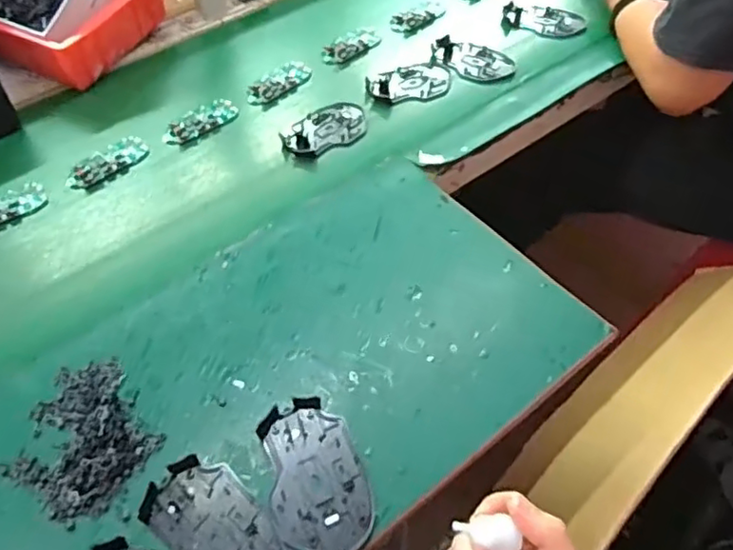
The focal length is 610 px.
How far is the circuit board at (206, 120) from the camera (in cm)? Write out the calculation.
Edge pixels: (164, 140), (235, 105)
Real size: about 10.1 cm
Size in the image = sqrt((235 - 164)^2 + (140 - 105)^2) = 79 px
Depth = focal length * real size / size in the image = 610 * 10.1 / 79 = 78.0 cm
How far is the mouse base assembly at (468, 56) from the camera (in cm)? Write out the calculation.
Edge pixels: (431, 49), (514, 74)
Real size: about 12.1 cm
Size in the image = sqrt((514 - 431)^2 + (74 - 49)^2) = 87 px
Depth = focal length * real size / size in the image = 610 * 12.1 / 87 = 84.8 cm
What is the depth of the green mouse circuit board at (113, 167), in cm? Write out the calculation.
Edge pixels: (67, 184), (147, 145)
Real size: about 10.8 cm
Size in the image = sqrt((147 - 67)^2 + (184 - 145)^2) = 89 px
Depth = focal length * real size / size in the image = 610 * 10.8 / 89 = 74.0 cm
